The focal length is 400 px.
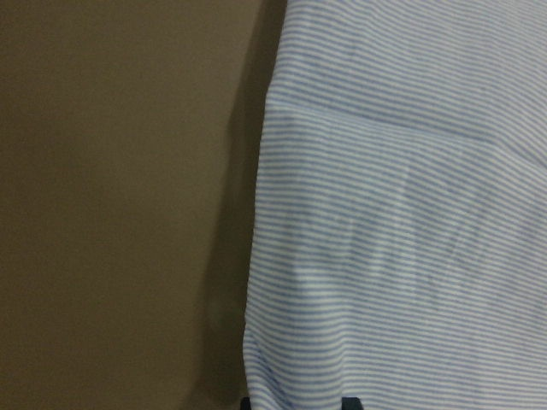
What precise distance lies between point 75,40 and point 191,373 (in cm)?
12.6

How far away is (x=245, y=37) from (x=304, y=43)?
23mm

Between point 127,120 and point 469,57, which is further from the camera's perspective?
point 469,57

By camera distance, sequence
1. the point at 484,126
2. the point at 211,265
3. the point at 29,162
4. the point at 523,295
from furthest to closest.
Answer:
the point at 523,295
the point at 484,126
the point at 211,265
the point at 29,162

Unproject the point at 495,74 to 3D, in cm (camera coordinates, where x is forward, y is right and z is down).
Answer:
(18.1, 10.1, -6.1)

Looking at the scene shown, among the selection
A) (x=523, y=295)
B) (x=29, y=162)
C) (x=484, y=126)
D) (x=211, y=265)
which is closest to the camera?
(x=29, y=162)

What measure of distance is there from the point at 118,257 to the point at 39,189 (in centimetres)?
3.4

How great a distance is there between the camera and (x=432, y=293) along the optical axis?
0.179 m

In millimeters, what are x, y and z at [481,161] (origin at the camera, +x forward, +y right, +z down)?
(175, 92, -20)

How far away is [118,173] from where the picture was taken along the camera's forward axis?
140 mm

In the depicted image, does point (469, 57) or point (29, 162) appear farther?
point (469, 57)

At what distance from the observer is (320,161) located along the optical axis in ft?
0.505

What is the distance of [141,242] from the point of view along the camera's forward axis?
5.66 inches

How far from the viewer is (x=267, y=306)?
150mm

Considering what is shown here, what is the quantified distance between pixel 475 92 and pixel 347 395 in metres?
0.145

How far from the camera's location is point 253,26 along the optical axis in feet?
0.510

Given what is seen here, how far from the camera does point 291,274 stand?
0.489 feet

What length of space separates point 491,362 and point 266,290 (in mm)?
129

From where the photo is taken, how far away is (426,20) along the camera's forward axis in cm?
17.6

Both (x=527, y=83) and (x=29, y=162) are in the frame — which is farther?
(x=527, y=83)

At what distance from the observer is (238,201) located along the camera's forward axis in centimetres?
15.6

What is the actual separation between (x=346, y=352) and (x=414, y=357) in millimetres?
34

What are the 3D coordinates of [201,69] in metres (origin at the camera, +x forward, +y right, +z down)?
(0.149, -0.027, -0.052)
